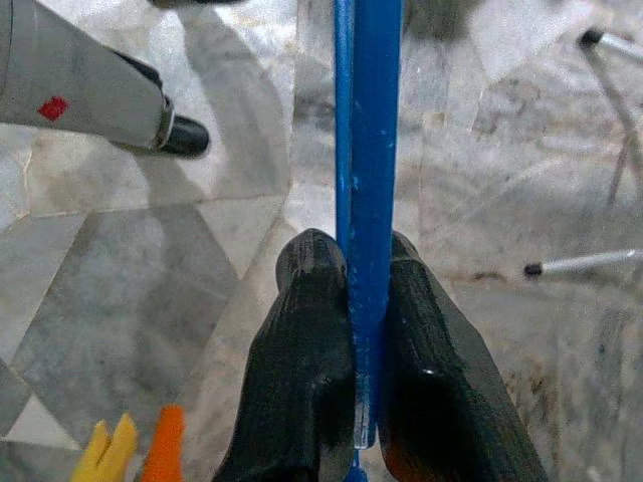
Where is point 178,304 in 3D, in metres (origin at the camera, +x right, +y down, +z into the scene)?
(-0.277, 0.131, 0.783)

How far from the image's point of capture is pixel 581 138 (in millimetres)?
852

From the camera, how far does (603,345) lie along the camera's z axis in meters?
0.934

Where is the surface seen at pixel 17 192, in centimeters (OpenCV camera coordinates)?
(-53.3, -7.8, 70.9)

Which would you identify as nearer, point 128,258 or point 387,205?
point 387,205

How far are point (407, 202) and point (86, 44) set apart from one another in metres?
0.638

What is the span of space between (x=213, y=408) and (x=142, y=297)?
0.270 m

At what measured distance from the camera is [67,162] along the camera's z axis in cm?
71.0

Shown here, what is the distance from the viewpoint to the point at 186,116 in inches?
28.29

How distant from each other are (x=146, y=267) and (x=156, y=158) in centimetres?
20.5

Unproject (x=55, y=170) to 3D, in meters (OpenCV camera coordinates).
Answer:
(-0.467, -0.117, 0.710)

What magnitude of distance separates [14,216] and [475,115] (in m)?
0.879

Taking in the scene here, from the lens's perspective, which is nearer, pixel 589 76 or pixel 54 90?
pixel 54 90

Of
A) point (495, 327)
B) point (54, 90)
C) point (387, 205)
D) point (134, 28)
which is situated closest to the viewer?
point (387, 205)

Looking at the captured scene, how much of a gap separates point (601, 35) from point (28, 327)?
1238 millimetres

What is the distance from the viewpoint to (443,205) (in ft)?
2.705

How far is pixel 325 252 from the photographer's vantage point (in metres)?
0.079

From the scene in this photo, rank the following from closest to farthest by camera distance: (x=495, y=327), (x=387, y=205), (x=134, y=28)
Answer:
1. (x=387, y=205)
2. (x=134, y=28)
3. (x=495, y=327)

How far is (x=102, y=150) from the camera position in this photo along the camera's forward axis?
2.343 feet

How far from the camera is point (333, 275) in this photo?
0.236 feet

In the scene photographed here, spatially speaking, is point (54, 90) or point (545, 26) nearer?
point (54, 90)

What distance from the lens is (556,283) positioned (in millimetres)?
891

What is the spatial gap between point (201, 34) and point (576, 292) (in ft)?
3.053
